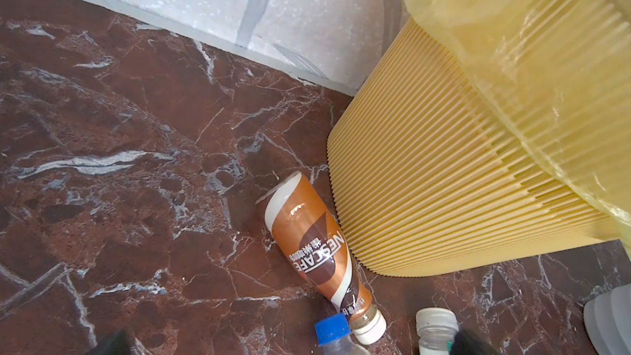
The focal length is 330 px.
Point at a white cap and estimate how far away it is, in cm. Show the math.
Location: (433, 316)
Endpoints: (416, 322), (456, 318)
Size in the image = √((456 − 416)² + (322 − 318)²) = 40 px
Physical size ≈ 4.0 cm
Depth = focal length × physical size / size in the image = 330 × 4.0 / 40 = 33.0 cm
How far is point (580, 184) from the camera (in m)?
0.174
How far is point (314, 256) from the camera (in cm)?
29.3
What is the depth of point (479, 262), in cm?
32.2
